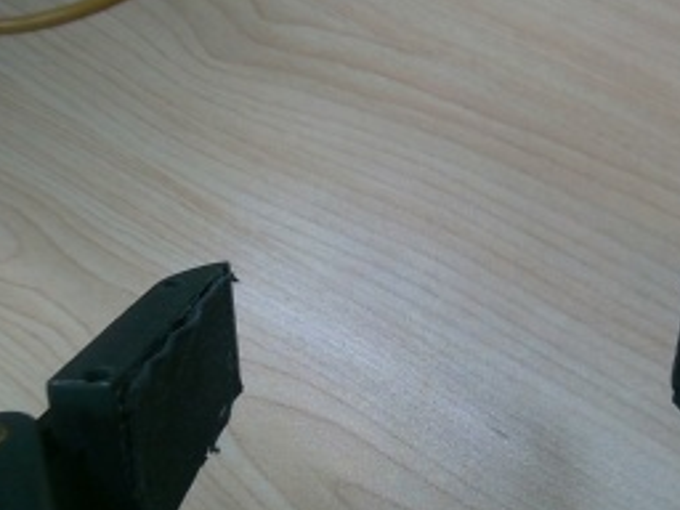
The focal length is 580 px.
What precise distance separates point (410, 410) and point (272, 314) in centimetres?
4.8

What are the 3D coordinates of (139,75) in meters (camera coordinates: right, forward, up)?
(-0.071, 0.215, 0.064)

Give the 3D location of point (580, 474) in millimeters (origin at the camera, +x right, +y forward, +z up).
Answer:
(61, 139, -55)

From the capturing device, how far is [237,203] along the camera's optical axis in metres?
0.187

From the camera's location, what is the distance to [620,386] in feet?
0.481

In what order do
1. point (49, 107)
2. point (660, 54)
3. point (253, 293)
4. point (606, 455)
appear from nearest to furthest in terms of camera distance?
1. point (606, 455)
2. point (253, 293)
3. point (660, 54)
4. point (49, 107)

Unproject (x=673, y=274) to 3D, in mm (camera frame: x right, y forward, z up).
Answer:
(97, 158, -6)

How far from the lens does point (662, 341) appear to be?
150 mm

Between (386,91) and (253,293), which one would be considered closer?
(253,293)

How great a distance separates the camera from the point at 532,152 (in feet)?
0.597

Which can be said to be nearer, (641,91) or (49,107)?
(641,91)

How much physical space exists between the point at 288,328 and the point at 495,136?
0.091 m

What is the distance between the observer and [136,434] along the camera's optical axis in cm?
6.9

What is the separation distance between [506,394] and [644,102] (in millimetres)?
112

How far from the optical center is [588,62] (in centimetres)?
19.5

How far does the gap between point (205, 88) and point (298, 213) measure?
0.063 m

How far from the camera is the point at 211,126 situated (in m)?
0.201

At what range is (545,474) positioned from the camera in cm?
14.0

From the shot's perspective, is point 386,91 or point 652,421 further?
point 386,91

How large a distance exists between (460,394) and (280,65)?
132mm

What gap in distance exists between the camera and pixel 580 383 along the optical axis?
14.9 centimetres

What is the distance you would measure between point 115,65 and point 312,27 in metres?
0.072

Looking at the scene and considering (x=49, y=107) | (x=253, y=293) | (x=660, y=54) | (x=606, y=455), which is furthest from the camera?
(x=49, y=107)
